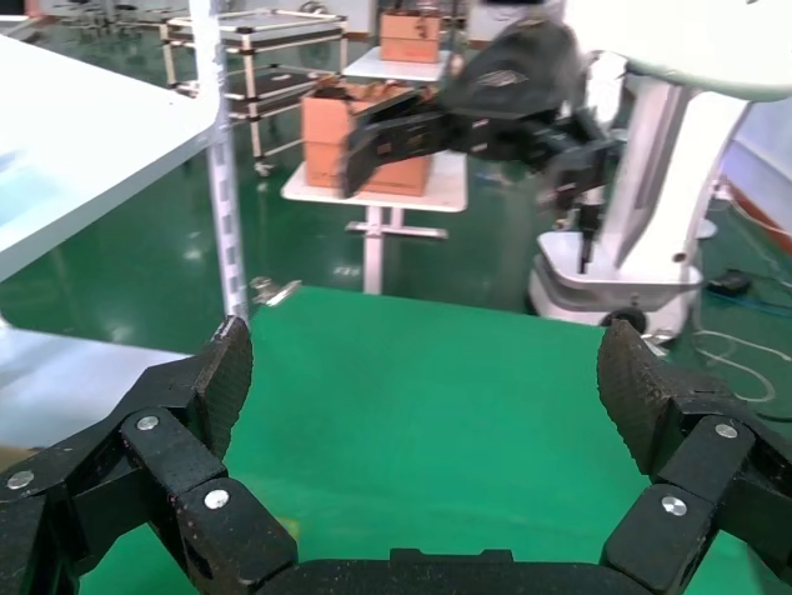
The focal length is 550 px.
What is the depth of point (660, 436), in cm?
12.4
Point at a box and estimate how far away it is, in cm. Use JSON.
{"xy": [410, 28], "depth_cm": 256.4}
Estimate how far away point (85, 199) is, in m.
0.416
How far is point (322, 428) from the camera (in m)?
0.616
